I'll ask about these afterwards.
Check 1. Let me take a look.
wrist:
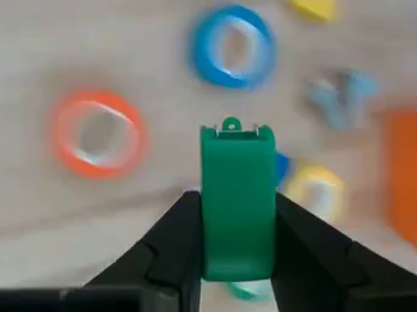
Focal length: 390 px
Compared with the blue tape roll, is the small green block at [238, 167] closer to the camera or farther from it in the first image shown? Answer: closer
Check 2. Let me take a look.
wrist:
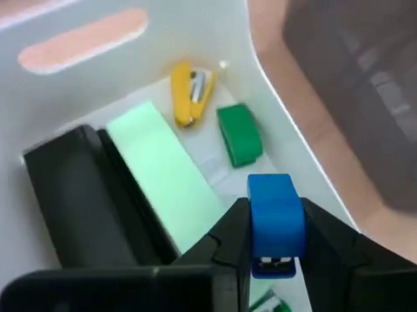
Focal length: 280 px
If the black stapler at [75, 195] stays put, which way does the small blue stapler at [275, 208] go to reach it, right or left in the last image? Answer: left
